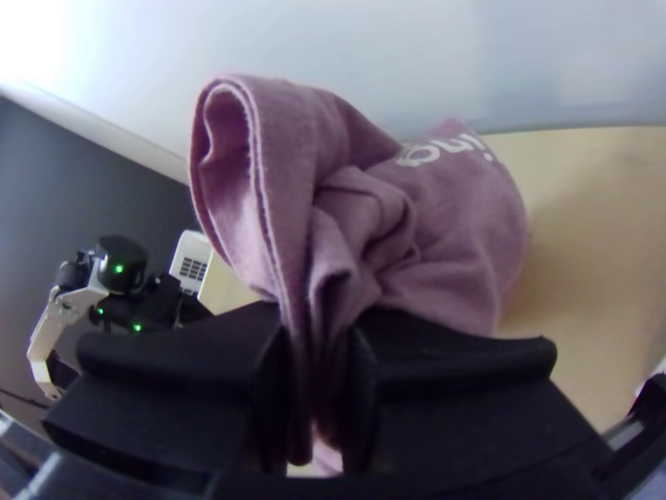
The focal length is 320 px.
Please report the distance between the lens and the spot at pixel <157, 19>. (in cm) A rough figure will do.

33cm

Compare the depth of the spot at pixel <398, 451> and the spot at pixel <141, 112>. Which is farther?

the spot at pixel <141, 112>

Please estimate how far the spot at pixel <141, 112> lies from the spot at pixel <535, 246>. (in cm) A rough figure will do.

96cm

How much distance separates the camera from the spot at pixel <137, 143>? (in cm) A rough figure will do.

105cm

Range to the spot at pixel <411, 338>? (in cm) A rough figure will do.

6cm

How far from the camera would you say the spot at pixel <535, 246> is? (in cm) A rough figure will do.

27cm

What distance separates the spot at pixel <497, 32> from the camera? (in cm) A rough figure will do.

24cm

